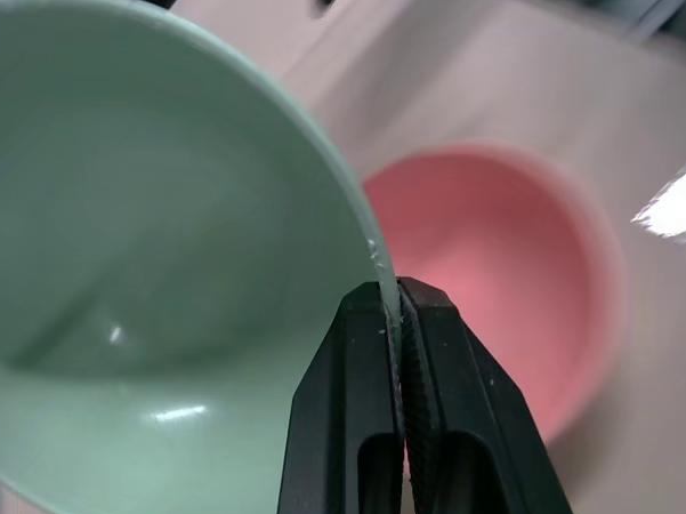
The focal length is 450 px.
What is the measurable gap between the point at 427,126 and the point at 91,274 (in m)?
0.21

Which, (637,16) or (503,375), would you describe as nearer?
(503,375)

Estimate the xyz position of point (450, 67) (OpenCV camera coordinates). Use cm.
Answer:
(6.6, -11.7, 27.8)

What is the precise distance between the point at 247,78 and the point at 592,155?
19.5 centimetres

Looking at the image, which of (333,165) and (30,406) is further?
(30,406)

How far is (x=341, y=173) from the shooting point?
75 mm

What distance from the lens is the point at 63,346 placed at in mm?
140

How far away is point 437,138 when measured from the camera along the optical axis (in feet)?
0.87

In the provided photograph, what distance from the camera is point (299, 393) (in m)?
0.07

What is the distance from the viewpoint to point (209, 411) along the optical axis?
135mm

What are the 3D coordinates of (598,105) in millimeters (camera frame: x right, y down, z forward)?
(125, -74, 219)

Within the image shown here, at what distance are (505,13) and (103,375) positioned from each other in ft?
0.93

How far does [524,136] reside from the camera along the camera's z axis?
0.23 metres

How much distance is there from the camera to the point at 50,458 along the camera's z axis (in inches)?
5.32

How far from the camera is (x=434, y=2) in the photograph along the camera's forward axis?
0.30 metres

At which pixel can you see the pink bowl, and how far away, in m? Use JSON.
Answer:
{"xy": [495, 267], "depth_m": 0.215}

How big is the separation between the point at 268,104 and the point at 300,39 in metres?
0.34

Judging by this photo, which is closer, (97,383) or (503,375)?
(503,375)
